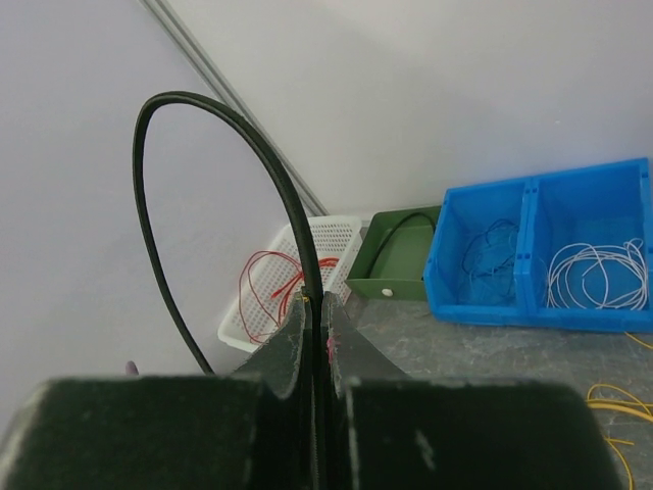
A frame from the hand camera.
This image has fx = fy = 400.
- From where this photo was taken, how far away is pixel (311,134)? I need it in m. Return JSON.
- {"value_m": 0.875}
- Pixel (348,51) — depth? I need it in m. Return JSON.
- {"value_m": 0.668}
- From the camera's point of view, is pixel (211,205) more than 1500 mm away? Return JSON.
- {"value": false}
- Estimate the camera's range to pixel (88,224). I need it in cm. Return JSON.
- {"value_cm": 70.4}
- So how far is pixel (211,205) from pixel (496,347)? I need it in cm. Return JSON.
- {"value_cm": 63.1}
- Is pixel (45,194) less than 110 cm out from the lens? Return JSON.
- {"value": true}
